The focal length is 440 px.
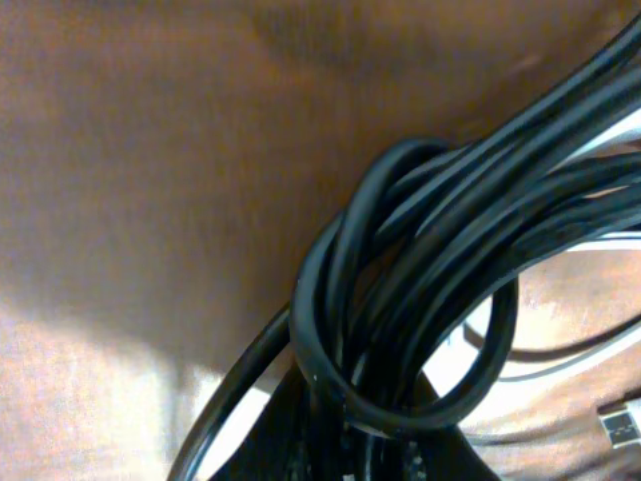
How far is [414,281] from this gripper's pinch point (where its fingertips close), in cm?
3.0

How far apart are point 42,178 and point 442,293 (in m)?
0.076

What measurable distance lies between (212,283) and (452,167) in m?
0.053

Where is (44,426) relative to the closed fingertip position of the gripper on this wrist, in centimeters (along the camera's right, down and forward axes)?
(-6.9, 0.8, 0.8)

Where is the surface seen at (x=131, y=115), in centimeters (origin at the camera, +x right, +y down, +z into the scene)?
(-3.2, -2.1, 7.7)

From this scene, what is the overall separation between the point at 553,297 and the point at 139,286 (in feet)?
0.339

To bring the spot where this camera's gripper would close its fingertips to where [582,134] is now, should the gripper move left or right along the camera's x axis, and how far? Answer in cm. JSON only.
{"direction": "right", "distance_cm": 4.1}

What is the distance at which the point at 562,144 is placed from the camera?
76 mm

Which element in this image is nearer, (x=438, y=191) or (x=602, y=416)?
(x=438, y=191)

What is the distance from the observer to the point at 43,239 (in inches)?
3.32

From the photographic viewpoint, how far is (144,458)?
0.108 meters

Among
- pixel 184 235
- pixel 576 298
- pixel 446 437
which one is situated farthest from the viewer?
pixel 576 298

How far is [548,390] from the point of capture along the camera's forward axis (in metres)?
0.125

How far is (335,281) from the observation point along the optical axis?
0.084 m

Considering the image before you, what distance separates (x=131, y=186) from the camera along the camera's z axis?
81 millimetres

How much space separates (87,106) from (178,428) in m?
0.072

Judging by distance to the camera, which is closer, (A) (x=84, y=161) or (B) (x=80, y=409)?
(A) (x=84, y=161)

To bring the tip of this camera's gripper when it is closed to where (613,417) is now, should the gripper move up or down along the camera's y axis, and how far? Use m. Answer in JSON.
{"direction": "down", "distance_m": 0.023}

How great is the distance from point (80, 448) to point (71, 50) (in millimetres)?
87

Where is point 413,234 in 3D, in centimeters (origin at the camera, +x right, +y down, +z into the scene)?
(1.9, -0.1, 8.6)

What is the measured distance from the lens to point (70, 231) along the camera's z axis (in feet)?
0.275

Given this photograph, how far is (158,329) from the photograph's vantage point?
0.093 meters

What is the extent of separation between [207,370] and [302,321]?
30 mm

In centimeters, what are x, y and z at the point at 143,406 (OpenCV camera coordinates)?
(-4.0, 3.8, 10.1)

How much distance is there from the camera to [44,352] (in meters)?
0.095

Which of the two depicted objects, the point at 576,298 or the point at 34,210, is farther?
the point at 576,298

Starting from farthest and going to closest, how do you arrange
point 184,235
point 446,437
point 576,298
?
point 576,298 → point 184,235 → point 446,437
